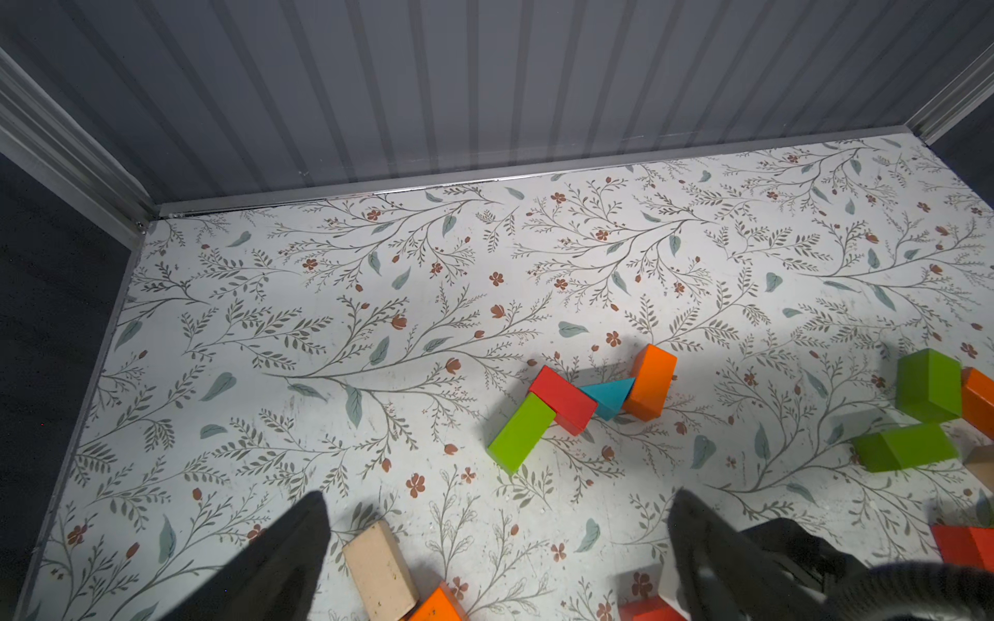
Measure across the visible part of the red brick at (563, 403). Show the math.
Real size: about 5.7 cm
Edge pixels: (533, 381), (588, 421)
Size in pixels = sqrt((588 - 533)^2 + (421 - 381)^2) = 68 px
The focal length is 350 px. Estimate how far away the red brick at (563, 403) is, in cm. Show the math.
Depth = focal length * real size / size in pixels = 350 * 5.7 / 68 = 29.3 cm
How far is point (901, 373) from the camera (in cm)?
36.4
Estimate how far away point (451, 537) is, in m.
0.285
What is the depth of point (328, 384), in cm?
33.7
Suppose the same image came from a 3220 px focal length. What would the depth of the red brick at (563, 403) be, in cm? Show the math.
Depth = focal length * real size / size in pixels = 3220 * 5.7 / 68 = 269.9 cm
